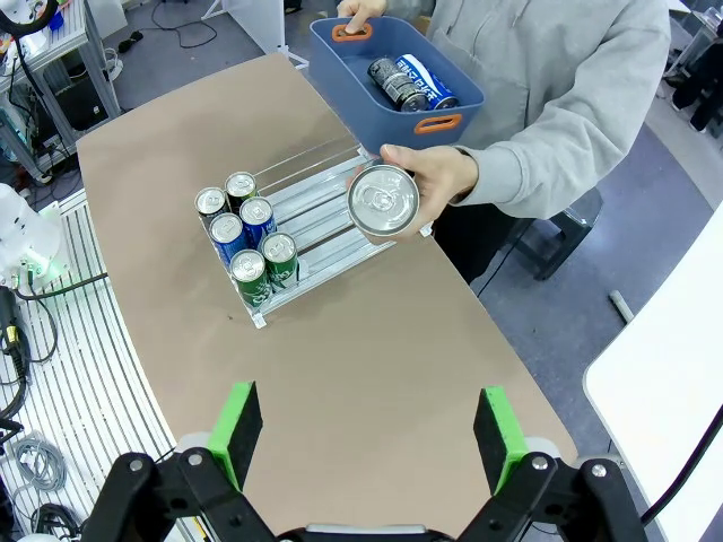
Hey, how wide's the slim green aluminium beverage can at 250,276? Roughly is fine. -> 5 centimetres
